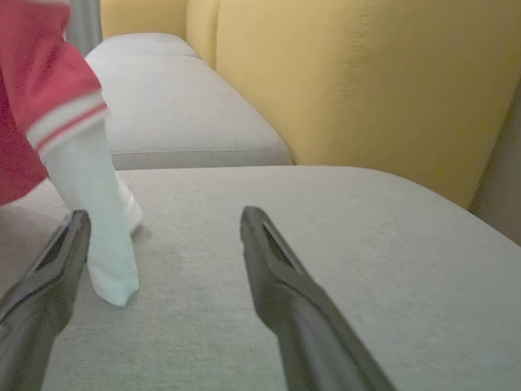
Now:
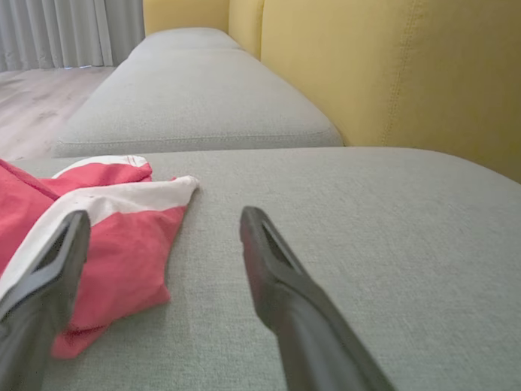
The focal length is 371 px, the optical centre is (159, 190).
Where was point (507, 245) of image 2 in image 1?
[447, 279]
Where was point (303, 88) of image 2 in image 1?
[254, 99]
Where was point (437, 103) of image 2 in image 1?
[380, 120]
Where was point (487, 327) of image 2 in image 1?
[427, 381]
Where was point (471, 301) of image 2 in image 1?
[411, 349]
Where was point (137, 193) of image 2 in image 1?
hidden
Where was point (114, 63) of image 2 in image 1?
hidden
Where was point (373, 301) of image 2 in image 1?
hidden
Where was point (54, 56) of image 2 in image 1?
hidden
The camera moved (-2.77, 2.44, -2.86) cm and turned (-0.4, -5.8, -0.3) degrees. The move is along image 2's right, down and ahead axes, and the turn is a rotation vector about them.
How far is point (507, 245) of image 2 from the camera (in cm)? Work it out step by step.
Match in image 1: (447, 279)
Lens distortion: too large to triangulate
Depth ≈ 28.3 cm
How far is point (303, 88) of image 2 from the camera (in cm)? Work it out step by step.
Match in image 1: (254, 99)
Lens distortion: small
Corrected for the turn = (254, 99) rotated by (0.4, 5.8, 0.3) degrees = (296, 94)
Shift in x = 296 − 303 = -7 px, too small to triangulate
Depth ≈ 96.4 cm
